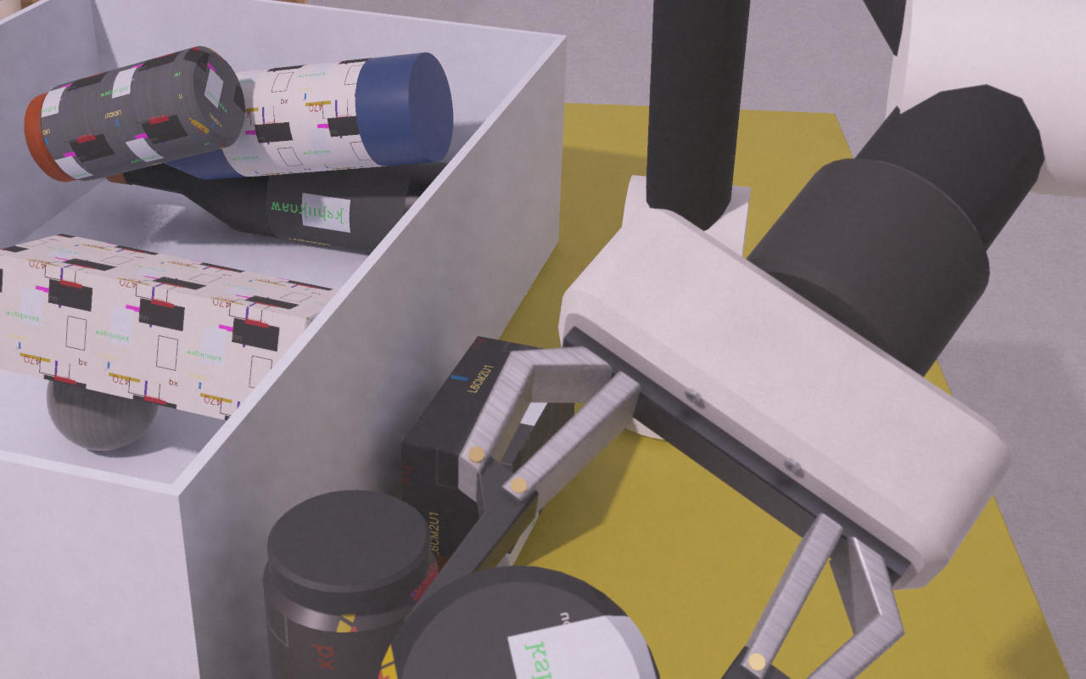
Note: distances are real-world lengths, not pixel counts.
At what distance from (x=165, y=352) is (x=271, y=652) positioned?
0.709 ft

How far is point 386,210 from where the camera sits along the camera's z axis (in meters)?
1.059

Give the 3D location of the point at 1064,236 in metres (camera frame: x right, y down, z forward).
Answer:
(0.985, -0.195, 2.697)

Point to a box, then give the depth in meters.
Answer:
(147, 322), 0.758 meters

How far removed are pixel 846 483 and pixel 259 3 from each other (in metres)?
0.832

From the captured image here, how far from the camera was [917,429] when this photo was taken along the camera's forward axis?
0.401 metres

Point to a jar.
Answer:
[343, 583]

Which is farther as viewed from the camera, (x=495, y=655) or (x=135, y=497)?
(x=135, y=497)

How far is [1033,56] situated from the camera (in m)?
0.452

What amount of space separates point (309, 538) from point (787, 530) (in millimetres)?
341

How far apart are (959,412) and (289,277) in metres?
0.738

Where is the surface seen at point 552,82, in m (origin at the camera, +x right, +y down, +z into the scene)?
(0.007, -0.187, 1.040)

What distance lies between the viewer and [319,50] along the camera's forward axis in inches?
43.87

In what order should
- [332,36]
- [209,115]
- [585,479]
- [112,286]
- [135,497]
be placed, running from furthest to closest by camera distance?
[332,36] > [209,115] > [585,479] > [112,286] > [135,497]

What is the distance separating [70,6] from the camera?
1.122 metres

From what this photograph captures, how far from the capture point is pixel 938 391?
40.9 centimetres

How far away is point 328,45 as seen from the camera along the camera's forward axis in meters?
1.110

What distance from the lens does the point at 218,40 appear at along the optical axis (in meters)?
1.134

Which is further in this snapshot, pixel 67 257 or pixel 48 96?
pixel 48 96
